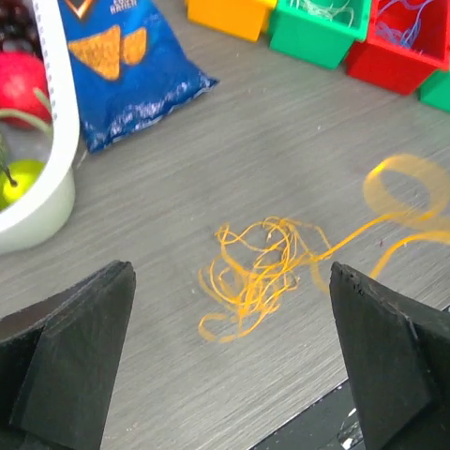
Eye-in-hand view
Which vertical edge of the frame is not the closest one to the green bin at 315,39, right or left?
left
Does hugging the right side of the frame give less or more clearance from the green bin at 315,39 than hugging the left side?
less
